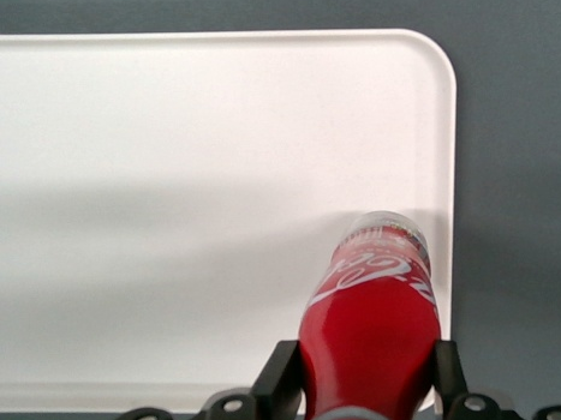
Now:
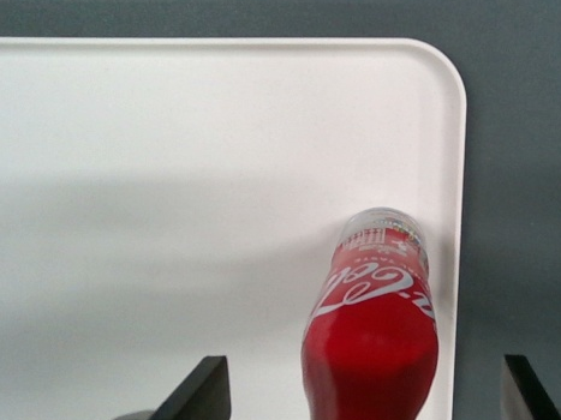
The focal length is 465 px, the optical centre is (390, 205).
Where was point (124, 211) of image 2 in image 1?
[151, 190]
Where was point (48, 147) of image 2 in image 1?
[84, 132]
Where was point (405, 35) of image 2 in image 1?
[400, 26]
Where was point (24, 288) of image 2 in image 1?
[63, 261]
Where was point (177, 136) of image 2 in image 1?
[198, 120]
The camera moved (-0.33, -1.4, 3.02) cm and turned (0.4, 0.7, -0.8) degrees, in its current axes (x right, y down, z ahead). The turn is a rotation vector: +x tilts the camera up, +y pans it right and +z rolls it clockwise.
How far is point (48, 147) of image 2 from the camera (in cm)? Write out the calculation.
Same point in image 1: (84, 132)
Lens distortion: small
With the camera's turn undone = (84, 132) rotated by (-0.4, -0.7, 0.8) degrees = (77, 130)
Parallax in x = 77 - 48 = 29 px
Pixels from centre = 77 - 390 = -313 px
Depth = (focal length × move right - pixels from centre × move ahead) / parallax = (465 × (-0.33) - (-313) × 3.02) / 29 = (-153.45 - (-945.26)) / 29 = 791.81 / 29 = 27.3 cm
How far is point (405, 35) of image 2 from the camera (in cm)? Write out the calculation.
Same point in image 1: (400, 26)
Lens distortion: small
With the camera's turn undone = (400, 26) rotated by (-0.4, -0.7, 0.8) degrees = (397, 30)
Parallax in x = 397 - 405 = -8 px, too small to triangulate
Depth ≈ 25.2 cm
